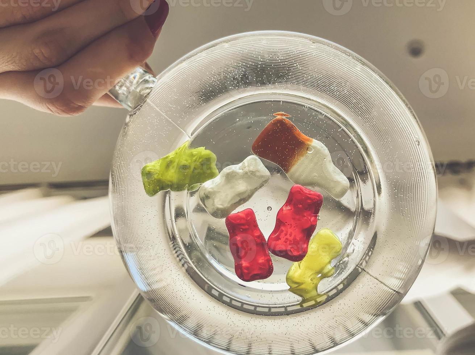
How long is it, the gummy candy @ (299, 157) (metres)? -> 0.028 metres
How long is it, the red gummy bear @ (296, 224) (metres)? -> 0.019 metres
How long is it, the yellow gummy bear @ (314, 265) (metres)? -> 0.019 metres
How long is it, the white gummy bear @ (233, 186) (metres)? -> 0.019 metres
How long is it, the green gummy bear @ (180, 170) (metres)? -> 0.020 metres
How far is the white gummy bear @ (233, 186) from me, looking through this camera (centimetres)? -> 13.3 centimetres
